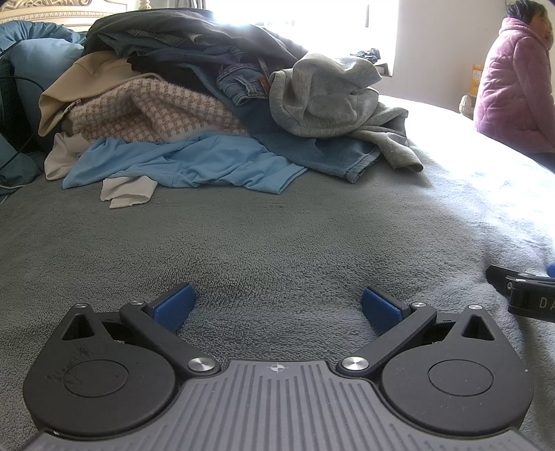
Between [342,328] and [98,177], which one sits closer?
[342,328]

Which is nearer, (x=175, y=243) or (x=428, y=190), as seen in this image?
(x=175, y=243)

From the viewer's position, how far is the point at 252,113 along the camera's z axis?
33.1 cm

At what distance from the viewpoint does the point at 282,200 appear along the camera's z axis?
0.764 ft

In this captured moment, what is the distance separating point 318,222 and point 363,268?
5.8 centimetres

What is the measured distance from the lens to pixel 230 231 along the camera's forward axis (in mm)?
191

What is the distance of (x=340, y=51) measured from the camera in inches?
77.52

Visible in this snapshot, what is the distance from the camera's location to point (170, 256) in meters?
0.166

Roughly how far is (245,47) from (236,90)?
0.291 ft

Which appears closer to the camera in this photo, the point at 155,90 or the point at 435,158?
the point at 155,90

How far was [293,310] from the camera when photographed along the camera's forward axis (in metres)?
0.132

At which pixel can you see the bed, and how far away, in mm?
(277, 243), 181 mm

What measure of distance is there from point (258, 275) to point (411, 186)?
0.208 meters

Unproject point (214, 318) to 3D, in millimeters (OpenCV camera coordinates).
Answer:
(-35, 47, 127)

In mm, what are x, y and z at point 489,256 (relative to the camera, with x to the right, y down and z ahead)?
(170, 24, 161)

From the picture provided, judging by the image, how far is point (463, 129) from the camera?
0.652m

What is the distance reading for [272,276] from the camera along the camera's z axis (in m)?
0.154

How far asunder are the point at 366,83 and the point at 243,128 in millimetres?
177
